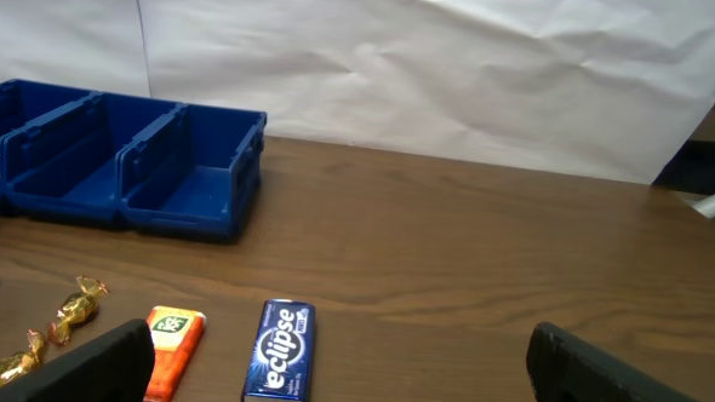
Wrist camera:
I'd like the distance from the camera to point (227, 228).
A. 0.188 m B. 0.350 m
B
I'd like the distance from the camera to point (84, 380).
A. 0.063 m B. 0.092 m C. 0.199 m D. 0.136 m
A
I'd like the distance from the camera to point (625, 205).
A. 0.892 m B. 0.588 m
B
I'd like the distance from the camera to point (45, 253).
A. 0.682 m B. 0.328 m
B
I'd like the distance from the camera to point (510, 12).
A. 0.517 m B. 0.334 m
A
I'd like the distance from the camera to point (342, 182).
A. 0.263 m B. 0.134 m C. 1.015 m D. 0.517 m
D
